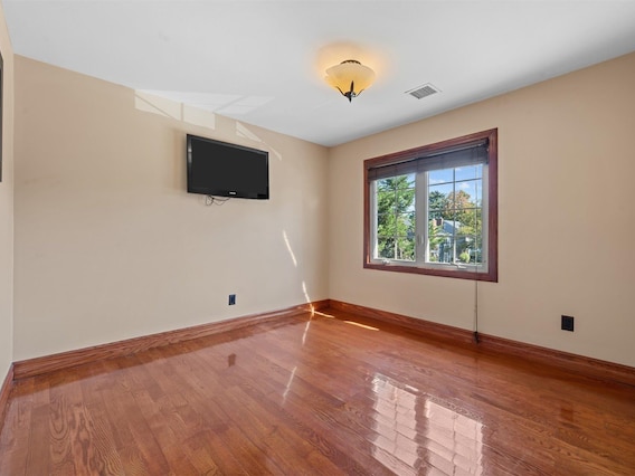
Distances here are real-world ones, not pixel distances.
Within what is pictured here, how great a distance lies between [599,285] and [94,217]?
4152 mm

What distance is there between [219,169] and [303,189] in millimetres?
1291

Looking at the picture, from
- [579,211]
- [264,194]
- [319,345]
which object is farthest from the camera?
[264,194]

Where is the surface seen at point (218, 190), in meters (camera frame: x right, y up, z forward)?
(-1.07, 0.52, 3.44)

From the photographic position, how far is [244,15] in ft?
6.39

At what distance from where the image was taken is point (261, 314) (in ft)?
12.7

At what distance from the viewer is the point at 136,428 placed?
5.88 feet

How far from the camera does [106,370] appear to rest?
2557 millimetres

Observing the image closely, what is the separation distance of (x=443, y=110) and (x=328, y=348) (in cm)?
274

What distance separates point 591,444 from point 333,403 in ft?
4.53

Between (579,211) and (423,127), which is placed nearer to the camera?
(579,211)

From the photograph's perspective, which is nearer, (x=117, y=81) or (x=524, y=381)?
(x=524, y=381)

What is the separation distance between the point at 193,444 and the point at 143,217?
2128 millimetres

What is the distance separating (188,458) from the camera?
1543mm

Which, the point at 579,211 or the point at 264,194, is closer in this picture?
the point at 579,211

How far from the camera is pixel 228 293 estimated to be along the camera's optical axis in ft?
11.9

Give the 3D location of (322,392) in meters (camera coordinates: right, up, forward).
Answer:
(0.04, -1.06, 2.15)

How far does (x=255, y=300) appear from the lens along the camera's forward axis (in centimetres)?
386

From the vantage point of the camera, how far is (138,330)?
9.82ft

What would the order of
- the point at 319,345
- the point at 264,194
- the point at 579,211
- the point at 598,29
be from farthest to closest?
the point at 264,194, the point at 319,345, the point at 579,211, the point at 598,29

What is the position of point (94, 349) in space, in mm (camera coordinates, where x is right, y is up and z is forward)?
(-1889, -944, 2735)

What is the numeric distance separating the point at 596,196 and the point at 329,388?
2.51 m

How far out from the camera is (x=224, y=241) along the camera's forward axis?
359cm
